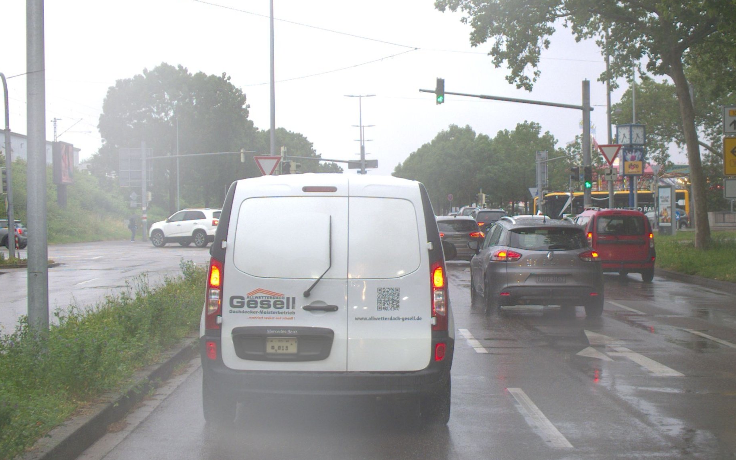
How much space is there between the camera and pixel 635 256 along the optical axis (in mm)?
30009

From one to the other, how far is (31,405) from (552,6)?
31.6m

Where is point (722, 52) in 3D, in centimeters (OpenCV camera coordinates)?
(1043, -518, 4037)

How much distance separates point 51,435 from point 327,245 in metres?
2.46

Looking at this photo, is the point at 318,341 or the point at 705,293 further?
the point at 705,293

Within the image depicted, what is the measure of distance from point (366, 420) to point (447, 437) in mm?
556

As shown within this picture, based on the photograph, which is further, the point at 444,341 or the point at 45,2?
the point at 45,2

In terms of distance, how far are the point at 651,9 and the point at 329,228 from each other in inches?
1304

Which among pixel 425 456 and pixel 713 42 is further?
pixel 713 42

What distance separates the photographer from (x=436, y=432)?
8936mm

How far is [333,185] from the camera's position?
8.97 m

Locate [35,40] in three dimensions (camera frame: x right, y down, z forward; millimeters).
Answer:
(-2711, -1536, 11197)

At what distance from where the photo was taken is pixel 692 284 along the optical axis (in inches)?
1328

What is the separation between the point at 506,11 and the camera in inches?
1503

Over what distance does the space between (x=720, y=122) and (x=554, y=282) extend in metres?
15.9

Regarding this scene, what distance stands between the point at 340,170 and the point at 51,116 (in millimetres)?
3447

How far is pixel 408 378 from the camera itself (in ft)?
29.1

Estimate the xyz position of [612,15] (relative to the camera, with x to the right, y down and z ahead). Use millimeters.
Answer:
(7237, -6326, 40675)

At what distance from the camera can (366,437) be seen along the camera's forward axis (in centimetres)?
894

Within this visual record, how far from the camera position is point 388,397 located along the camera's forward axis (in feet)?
29.1

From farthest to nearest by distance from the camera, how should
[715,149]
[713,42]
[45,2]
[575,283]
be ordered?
1. [713,42]
2. [715,149]
3. [575,283]
4. [45,2]

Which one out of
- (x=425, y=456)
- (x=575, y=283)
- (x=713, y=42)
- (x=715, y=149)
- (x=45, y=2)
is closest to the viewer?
(x=425, y=456)

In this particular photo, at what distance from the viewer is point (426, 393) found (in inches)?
350
